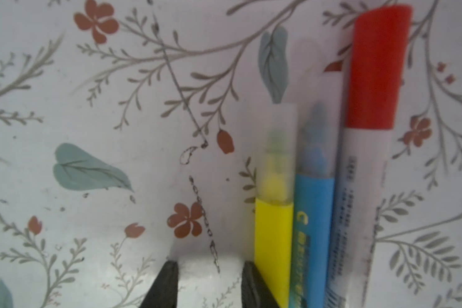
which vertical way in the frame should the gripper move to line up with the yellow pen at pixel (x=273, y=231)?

up

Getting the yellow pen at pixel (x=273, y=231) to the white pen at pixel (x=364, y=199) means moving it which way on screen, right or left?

right

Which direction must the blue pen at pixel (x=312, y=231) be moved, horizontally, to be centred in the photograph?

left

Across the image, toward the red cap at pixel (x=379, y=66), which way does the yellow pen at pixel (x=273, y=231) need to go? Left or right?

right

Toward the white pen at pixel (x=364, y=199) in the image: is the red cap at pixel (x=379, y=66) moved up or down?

down

